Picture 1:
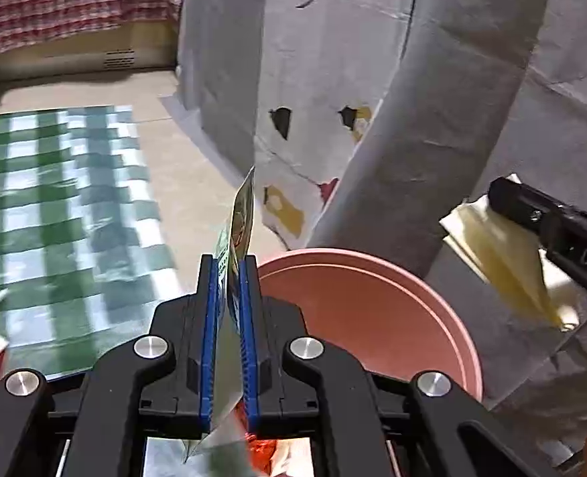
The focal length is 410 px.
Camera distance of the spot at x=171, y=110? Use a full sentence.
The range from the camera to the spot at x=171, y=110 is 1.090 metres.
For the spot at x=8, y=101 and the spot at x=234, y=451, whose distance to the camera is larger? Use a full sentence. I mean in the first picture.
Given the spot at x=8, y=101 and the spot at x=234, y=451, the farther one from the lens is the spot at x=8, y=101.
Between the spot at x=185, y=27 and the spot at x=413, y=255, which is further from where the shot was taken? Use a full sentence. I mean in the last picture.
Ranking the spot at x=413, y=255 and the spot at x=185, y=27 by depth, the farther comes out as the spot at x=185, y=27.
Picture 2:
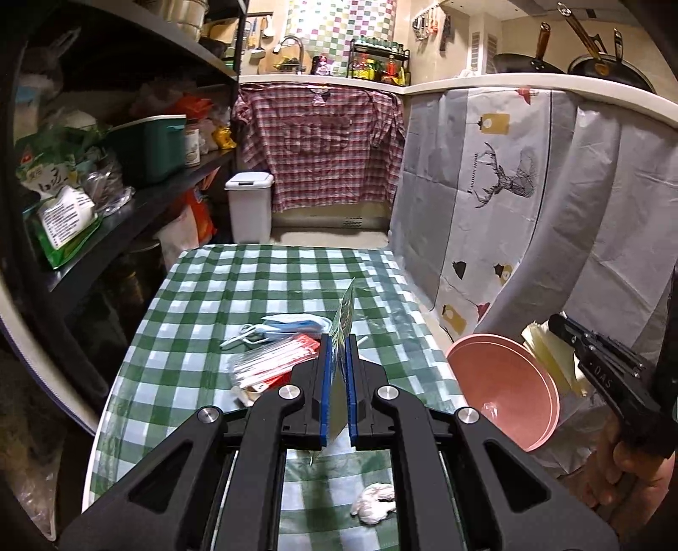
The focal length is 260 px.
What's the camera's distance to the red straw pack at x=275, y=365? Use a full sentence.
From the lens, the red straw pack at x=275, y=365 is about 0.280 metres away.
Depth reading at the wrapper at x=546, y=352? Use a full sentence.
The picture puts the wrapper at x=546, y=352 at a depth of 0.185 metres.
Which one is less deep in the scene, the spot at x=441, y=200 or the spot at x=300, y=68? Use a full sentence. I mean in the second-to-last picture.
In the comparison between the spot at x=441, y=200 and the spot at x=300, y=68, the closer to the camera is the spot at x=441, y=200.
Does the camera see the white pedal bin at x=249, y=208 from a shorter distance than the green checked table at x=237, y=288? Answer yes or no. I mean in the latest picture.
no
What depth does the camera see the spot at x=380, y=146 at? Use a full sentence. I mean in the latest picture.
The range from the camera to the spot at x=380, y=146 is 1.182 metres.
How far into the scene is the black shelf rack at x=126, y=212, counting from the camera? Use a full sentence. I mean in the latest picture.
The black shelf rack at x=126, y=212 has a depth from the camera of 0.322 metres.
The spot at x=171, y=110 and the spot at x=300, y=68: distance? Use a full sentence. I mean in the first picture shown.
The direct distance between the spot at x=171, y=110 and the spot at x=300, y=68 works out to 0.613 metres.
